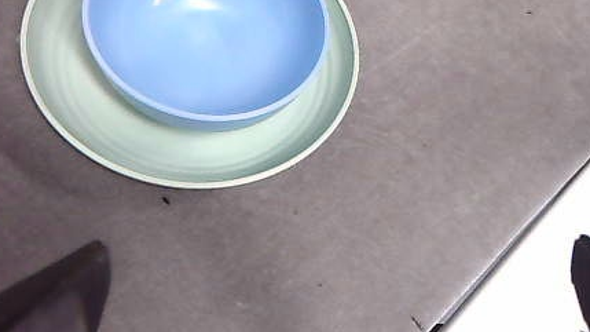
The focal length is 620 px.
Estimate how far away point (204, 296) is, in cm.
33.6
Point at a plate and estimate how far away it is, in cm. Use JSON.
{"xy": [63, 97], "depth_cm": 35.8}
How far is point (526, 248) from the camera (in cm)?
39.6
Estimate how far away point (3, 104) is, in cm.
36.1
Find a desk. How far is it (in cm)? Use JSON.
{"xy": [498, 22], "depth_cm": 48.7}
